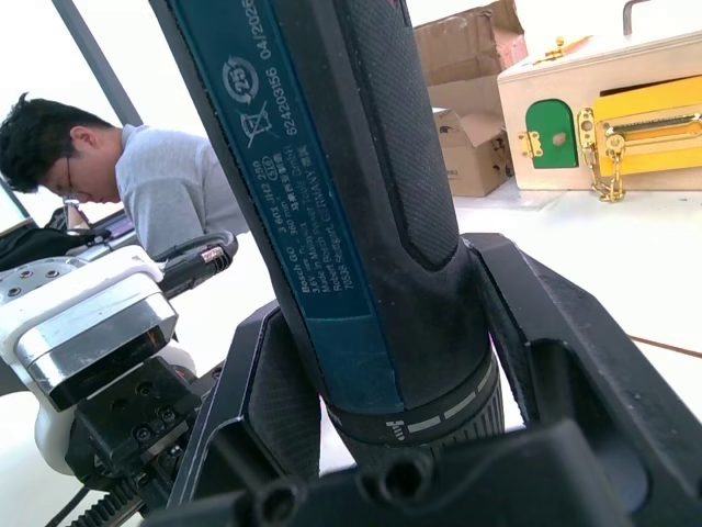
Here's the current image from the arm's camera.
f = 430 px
Operator: Give the 3D distance separating the point at (543, 135) and the person near (143, 187). I need it in centimeters. Tell me briefly.
Robot: Straight line: 78.1 cm.
Operator: I'd like the distance from the camera to the person near (143, 187). I need it in centimeters. Tell me briefly.
Robot: Looks like 88.3 cm.
Operator: Give me the range from the camera to the point at (41, 334). I need it in centimeters. Tell me briefly.
Robot: 10.8 cm from the camera.
Operator: Compute the depth of the point at (290, 301) in camera coordinates. I need it in centimeters. Tell me briefly.
Robot: Roughly 6.9 cm.
Operator: What's the camera's distance to the point at (253, 427) (centimeters)? Tell me briefly.
Robot: Close to 6.1 cm.
